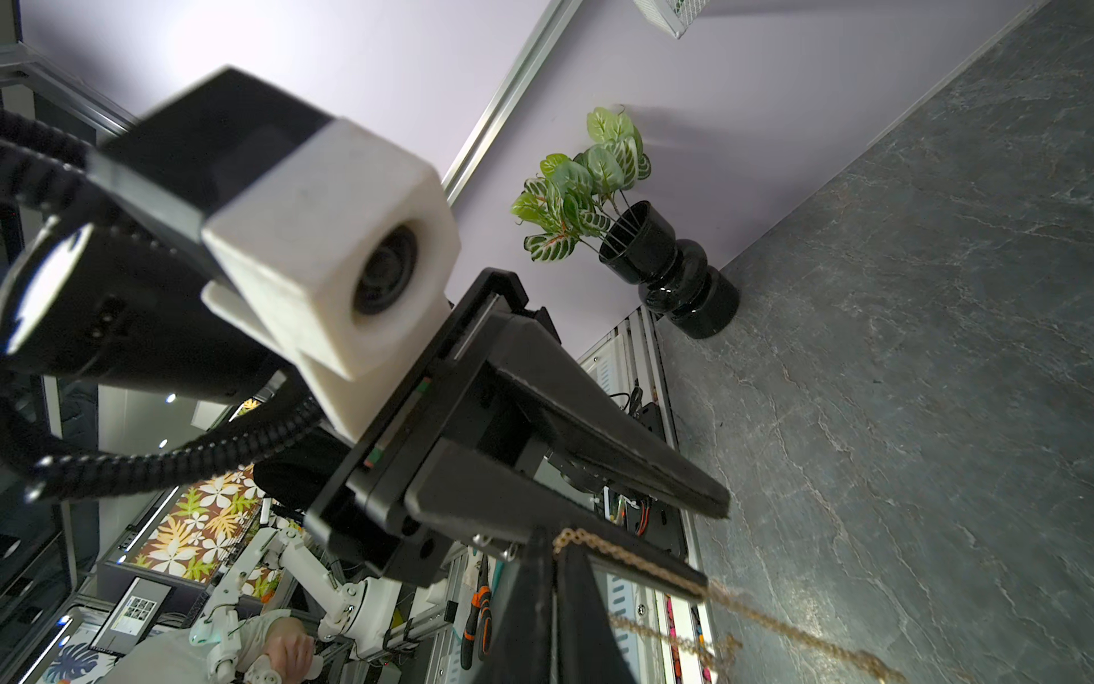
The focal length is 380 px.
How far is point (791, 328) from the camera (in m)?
0.44
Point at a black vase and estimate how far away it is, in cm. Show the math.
Location: (685, 290)
Endpoints: (616, 221), (725, 325)
Apparent size = sqrt((725 - 616)**2 + (325 - 221)**2) = 151 px
True size ~ 19.4 cm
Depth = focal length * true size / apparent size = 380 * 19.4 / 151 = 48.8 cm
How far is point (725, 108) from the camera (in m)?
0.50
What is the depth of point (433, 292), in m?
0.09
